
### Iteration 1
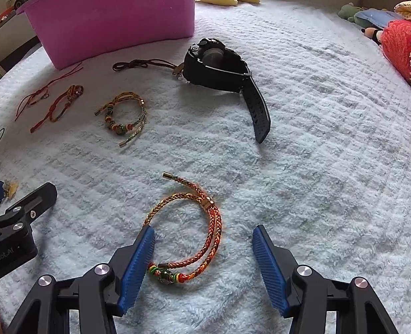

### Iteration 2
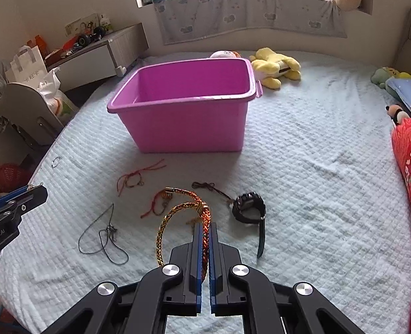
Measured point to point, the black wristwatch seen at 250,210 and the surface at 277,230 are 72 millimeters apart.
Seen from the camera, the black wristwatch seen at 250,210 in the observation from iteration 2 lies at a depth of 426 millimeters.
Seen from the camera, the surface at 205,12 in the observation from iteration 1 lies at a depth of 454 millimeters.
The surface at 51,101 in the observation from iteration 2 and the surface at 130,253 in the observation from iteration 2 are 911 millimeters apart.
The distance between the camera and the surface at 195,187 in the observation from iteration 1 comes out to 136 millimeters.
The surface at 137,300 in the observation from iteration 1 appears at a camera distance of 96 millimeters.
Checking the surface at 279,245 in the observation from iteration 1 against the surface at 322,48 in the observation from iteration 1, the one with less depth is the surface at 279,245 in the observation from iteration 1.
